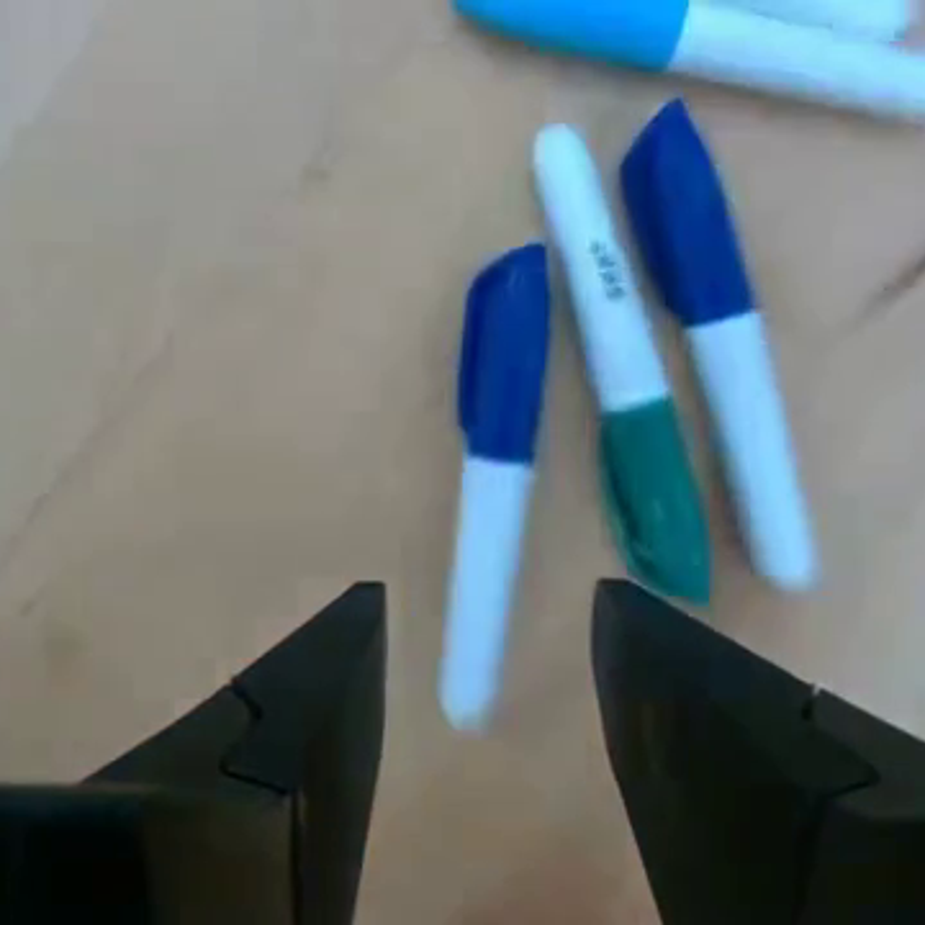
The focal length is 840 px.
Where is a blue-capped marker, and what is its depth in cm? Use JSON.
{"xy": [510, 299], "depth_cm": 14.9}
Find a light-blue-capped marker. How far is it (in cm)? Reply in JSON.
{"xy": [720, 42], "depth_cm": 14.2}
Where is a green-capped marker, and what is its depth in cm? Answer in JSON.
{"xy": [651, 492], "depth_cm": 15.2}
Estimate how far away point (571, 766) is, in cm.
17.0
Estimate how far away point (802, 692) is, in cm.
7.1
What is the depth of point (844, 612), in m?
0.164
